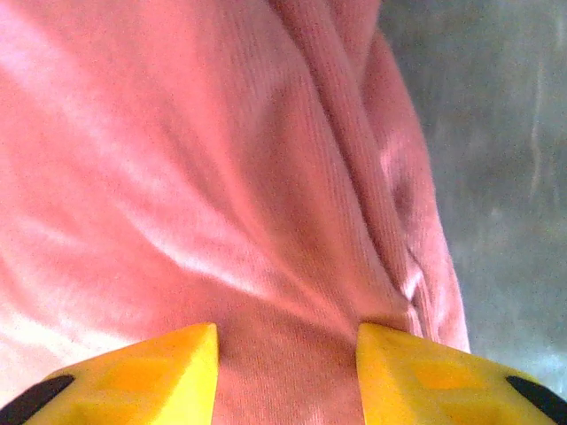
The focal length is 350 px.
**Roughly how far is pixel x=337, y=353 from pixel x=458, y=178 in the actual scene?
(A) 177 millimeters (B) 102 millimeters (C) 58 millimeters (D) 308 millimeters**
C

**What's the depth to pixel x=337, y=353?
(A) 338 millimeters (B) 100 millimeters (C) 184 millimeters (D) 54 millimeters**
B

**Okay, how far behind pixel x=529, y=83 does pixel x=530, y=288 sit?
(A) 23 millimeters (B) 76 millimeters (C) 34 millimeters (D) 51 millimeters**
A

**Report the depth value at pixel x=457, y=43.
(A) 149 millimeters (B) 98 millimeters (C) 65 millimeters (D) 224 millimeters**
C

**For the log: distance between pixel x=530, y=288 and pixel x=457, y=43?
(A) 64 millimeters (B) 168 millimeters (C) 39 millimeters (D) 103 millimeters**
A

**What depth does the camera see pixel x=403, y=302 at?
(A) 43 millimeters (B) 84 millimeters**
B

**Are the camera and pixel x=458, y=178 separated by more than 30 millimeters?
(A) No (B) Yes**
B

